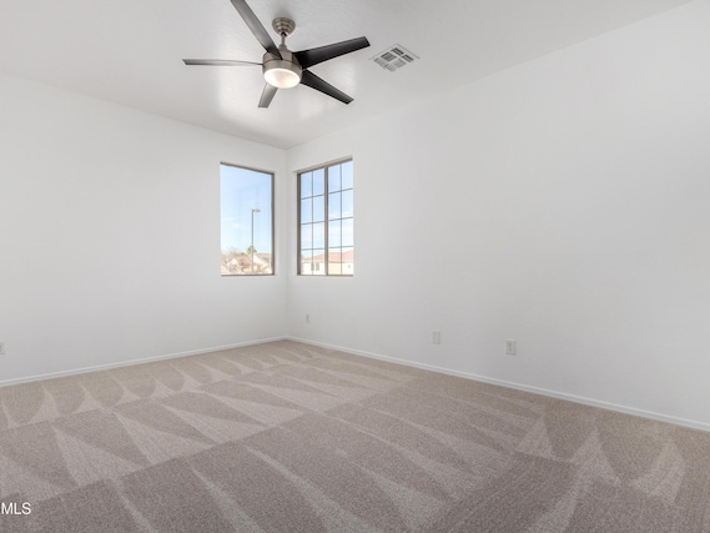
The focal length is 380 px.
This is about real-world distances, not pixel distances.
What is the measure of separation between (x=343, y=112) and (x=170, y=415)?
360 cm

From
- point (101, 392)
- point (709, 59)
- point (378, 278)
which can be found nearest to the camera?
point (709, 59)

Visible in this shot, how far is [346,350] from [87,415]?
2.91 metres

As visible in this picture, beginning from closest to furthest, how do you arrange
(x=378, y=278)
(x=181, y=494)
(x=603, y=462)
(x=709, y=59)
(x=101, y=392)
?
1. (x=181, y=494)
2. (x=603, y=462)
3. (x=709, y=59)
4. (x=101, y=392)
5. (x=378, y=278)

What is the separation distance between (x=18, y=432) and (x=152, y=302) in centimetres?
209

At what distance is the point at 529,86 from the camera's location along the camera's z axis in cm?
344

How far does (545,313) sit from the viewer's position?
11.0 feet

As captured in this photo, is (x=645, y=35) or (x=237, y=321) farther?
(x=237, y=321)

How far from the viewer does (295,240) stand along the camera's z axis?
578cm

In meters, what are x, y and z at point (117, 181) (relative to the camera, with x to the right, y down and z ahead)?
(-2.67, -0.95, 4.14)

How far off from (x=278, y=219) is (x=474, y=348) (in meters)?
3.47

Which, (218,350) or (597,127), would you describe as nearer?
(597,127)

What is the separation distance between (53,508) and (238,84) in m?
3.53

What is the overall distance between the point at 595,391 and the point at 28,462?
390 cm

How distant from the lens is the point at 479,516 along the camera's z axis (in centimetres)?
171

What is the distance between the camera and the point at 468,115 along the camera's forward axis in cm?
385

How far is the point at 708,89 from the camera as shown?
2696 mm

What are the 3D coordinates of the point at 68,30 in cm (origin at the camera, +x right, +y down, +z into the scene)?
(-220, -181, 281)

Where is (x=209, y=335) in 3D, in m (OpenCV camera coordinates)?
(-1.94, 0.91, 4.92)

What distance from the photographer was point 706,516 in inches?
68.7

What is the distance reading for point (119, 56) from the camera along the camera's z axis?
316 centimetres

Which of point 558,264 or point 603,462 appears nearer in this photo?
point 603,462

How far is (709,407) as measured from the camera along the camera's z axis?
2664mm
